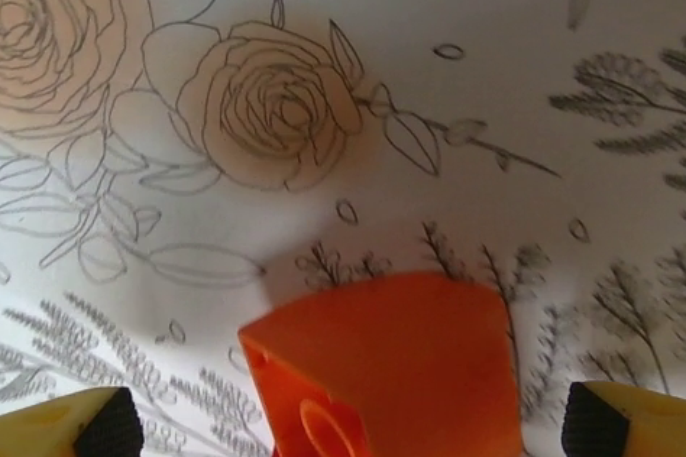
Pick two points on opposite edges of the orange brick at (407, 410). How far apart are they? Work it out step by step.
Actual span ≈ 4.1 cm
Opposite edges: (267, 420), (517, 404)
Span in the image = sqrt((517 - 267)^2 + (420 - 404)^2) = 251 px
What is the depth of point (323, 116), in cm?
8.7
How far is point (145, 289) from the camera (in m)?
0.102
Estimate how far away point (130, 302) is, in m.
0.103
